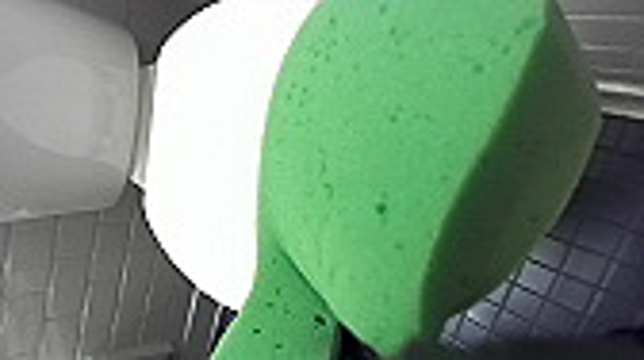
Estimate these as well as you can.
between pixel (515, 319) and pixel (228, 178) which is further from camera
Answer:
Pixel (515, 319).
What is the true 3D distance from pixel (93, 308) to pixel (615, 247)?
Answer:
1115 millimetres.
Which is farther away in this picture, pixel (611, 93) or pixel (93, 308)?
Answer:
Pixel (93, 308).
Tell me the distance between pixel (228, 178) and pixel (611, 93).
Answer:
567 millimetres.
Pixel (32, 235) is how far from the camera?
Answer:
707 millimetres.
